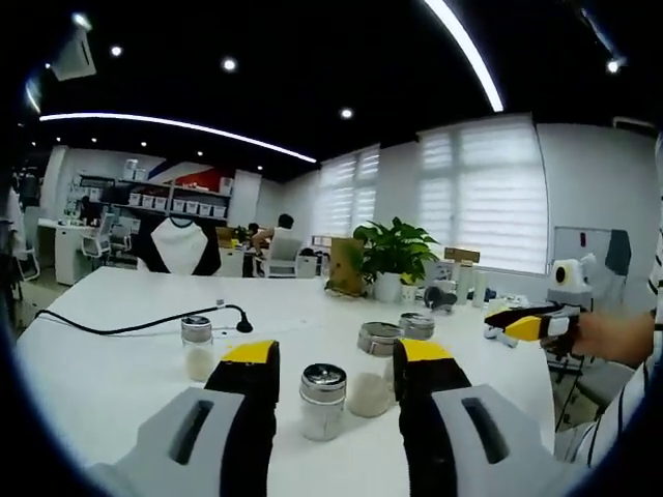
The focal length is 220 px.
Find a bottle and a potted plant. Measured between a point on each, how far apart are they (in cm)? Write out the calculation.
Bottle: pixel (197, 326), depth ~ 22.0 cm
Potted plant: pixel (397, 251), depth ~ 87.4 cm
Gap in the image plane ~ 42.8 cm
Depth gap = 87.4 - 22.0 = 65.4 cm
Distance = sqrt(gap in the image plane**2 + depth gap**2) = sqrt(42.8**2 + 65.4**2) = 78.2 cm
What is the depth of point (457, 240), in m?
2.203
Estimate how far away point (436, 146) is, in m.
2.449
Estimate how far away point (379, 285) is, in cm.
89.4
